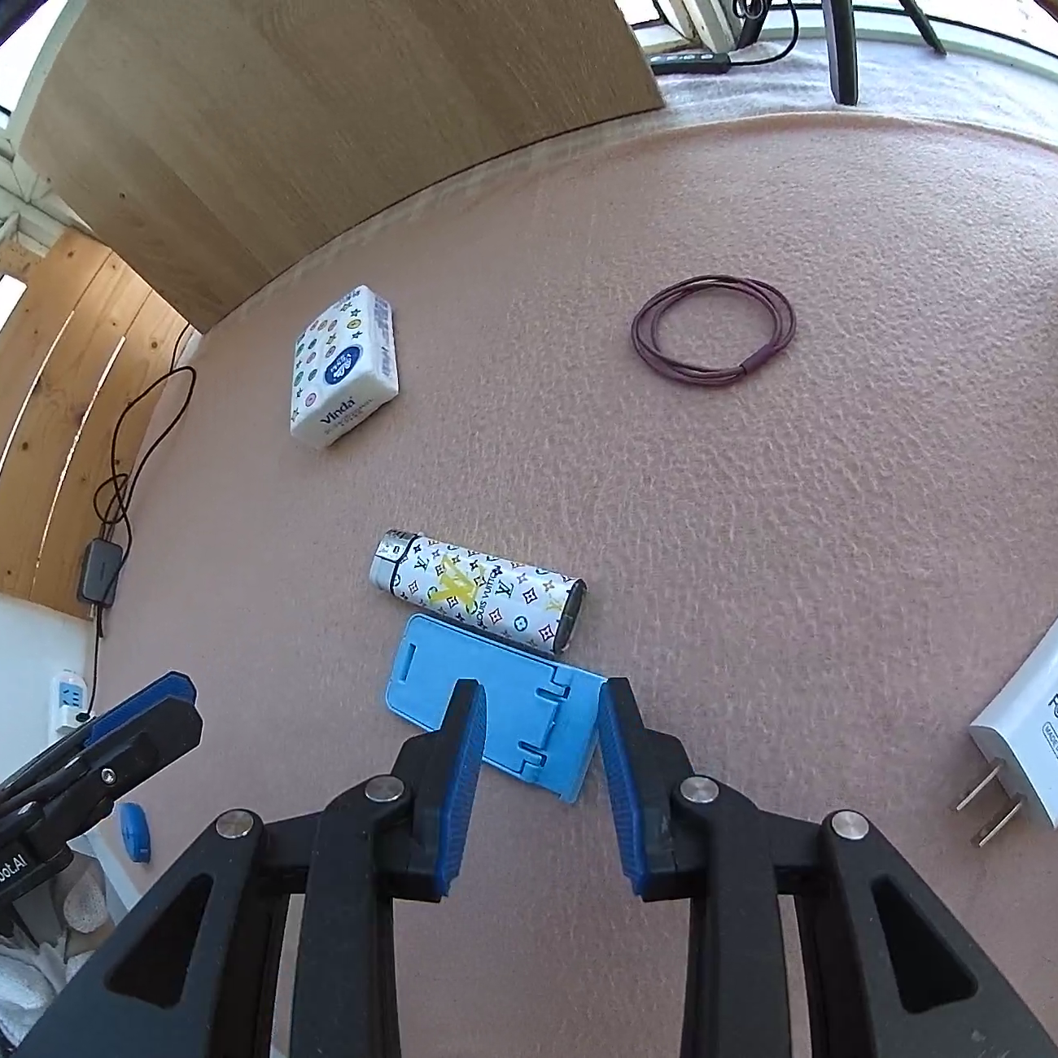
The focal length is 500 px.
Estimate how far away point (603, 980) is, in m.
0.110
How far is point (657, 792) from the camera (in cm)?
7.8
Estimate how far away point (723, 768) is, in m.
0.116
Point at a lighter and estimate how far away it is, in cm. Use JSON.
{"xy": [522, 604], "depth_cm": 14.4}
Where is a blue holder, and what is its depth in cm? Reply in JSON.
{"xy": [539, 740], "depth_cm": 13.7}
